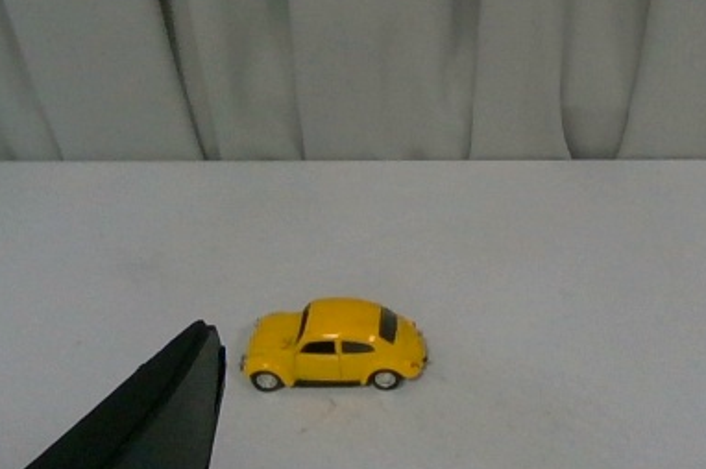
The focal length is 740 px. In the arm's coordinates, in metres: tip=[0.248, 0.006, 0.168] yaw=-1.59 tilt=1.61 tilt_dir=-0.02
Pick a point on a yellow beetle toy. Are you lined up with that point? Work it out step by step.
Yellow beetle toy: at (335, 349)
Spot straight below the gripper: below the picture
Error right in the picture ≈ -0.062 m
Error up in the picture ≈ 0.223 m
Picture right, in the arm's axes = (cos(yaw), sin(yaw)) = (cos(-1.59), sin(-1.59)) = (-0.019, -1.000)
Picture up, in the arm's axes = (-sin(yaw), cos(yaw)) = (1.000, -0.019)
Move = error right × picture right + error up × picture up = -0.062 × (-0.019, -1.000) + 0.223 × (1.000, -0.019) = (0.224, 0.058) m
Target = tip + move = (0.248, 0.006) + (0.224, 0.058) = (0.472, 0.064) m
Length of the move = √(0.224² + 0.058²) = 0.231 m
Lined up (within 0.02 m)? 0.231 ≥ 0.02, so no
